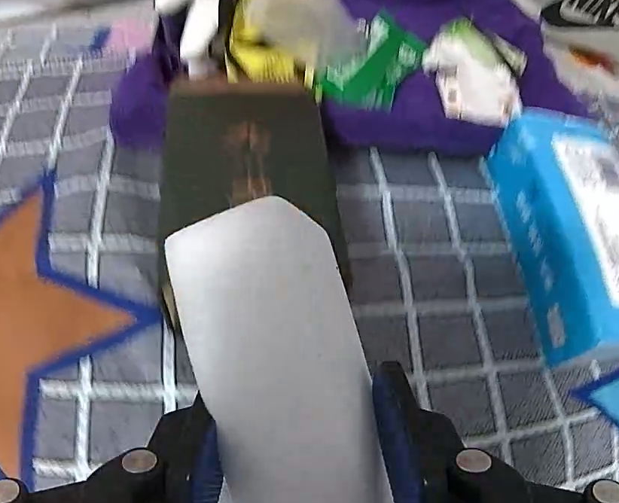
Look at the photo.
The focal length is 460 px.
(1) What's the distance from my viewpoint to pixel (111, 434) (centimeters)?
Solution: about 18.9 cm
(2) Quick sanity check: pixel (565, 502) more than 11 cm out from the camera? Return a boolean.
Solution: false
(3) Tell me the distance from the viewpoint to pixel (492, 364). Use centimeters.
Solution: about 24.1 cm
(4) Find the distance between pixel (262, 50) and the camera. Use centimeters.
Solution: about 28.2 cm
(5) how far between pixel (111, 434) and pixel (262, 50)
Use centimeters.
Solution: about 24.3 cm
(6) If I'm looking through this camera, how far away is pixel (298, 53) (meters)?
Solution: about 0.296 m
